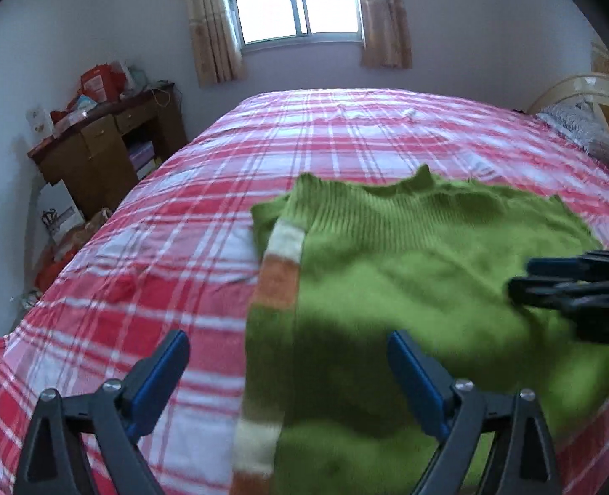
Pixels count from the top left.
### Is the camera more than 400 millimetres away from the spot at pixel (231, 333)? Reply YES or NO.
NO.

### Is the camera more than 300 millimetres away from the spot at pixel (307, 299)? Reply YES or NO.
NO.

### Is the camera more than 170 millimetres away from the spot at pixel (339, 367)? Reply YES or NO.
NO.

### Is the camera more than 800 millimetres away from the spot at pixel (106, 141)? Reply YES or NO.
YES.

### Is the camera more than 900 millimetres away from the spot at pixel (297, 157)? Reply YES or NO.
NO.

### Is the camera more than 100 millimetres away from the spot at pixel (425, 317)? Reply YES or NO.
YES.

